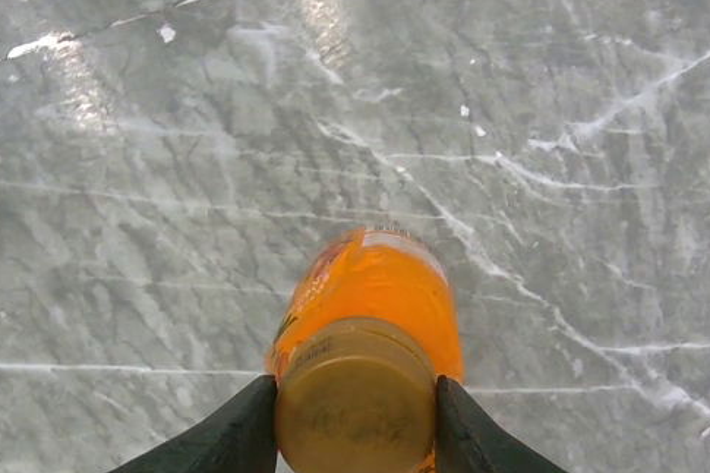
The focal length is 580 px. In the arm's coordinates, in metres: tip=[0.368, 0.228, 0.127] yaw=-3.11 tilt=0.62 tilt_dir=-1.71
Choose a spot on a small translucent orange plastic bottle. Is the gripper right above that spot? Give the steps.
Small translucent orange plastic bottle: pixel (366, 341)
Where the gripper would land: (355, 391)
Offset right in the image ≈ 0.002 m
Offset up in the image ≈ 0.017 m
Image right, in the arm's axes = (cos(yaw), sin(yaw)) = (cos(-3.11), sin(-3.11)) = (-1.000, -0.032)
Image up, in the arm's axes = (-sin(yaw), cos(yaw)) = (0.032, -1.000)
Move = offset right × image right + offset up × image up = 0.002 × (-1.000, -0.032) + 0.017 × (0.032, -1.000) = (-0.001, -0.017) m
Target = tip + move = (0.368, 0.228) + (-0.001, -0.017) = (0.367, 0.211) m
Distance to move = √((-0.001)² + (-0.017)²) = 0.017 m
Lined up (within 0.02 m)? 0.017 < 0.02, so yes
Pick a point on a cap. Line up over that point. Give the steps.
Cap: pixel (356, 397)
Where the gripper would land: (355, 391)
Offset right in the image ≈ -0.001 m
Offset up in the image ≈ 0.005 m
Image right, in the arm's axes = (cos(yaw), sin(yaw)) = (cos(-3.11), sin(-3.11)) = (-1.000, -0.032)
Image up, in the arm's axes = (-sin(yaw), cos(yaw)) = (0.032, -1.000)
Move = offset right × image right + offset up × image up = -0.001 × (-1.000, -0.032) + 0.005 × (0.032, -1.000) = (0.001, -0.005) m
Target = tip + move = (0.368, 0.228) + (0.001, -0.005) = (0.369, 0.223) m
Distance to move = √(0.001² + (-0.005)²) = 0.005 m
Lined up before moving (within 0.02 m)? 0.005 < 0.02, so yes
